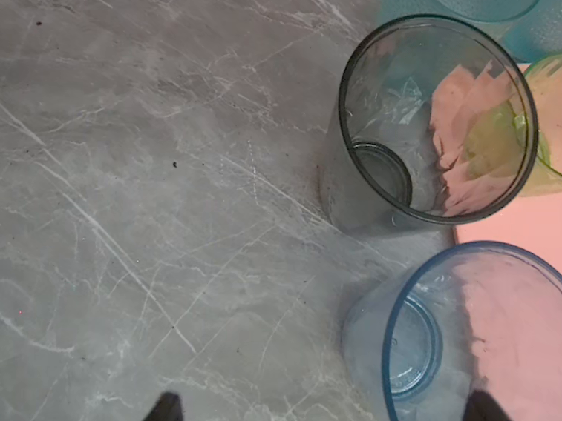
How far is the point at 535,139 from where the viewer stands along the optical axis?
19.1 centimetres

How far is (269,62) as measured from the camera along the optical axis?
1.105 feet

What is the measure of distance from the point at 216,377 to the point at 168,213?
0.094m

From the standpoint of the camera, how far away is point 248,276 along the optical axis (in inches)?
12.31

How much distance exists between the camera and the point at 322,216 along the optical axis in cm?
32.1

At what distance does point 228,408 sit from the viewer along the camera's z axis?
300 millimetres

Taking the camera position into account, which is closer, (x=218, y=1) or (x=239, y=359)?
(x=239, y=359)

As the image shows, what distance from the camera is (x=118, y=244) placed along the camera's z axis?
0.311 m

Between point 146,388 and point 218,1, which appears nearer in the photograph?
point 146,388

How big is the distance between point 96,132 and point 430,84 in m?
0.205

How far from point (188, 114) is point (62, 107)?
76 mm

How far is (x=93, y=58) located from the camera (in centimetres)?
32.9

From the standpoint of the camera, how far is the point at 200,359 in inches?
11.96

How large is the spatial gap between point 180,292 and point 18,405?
0.095 m

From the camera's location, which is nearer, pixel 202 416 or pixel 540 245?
pixel 202 416

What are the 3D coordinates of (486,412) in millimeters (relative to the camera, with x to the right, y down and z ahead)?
(36, 32, 89)

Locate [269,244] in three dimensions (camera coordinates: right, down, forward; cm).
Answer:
(-0.5, 1.8, 31.7)

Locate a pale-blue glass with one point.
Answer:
(488, 364)
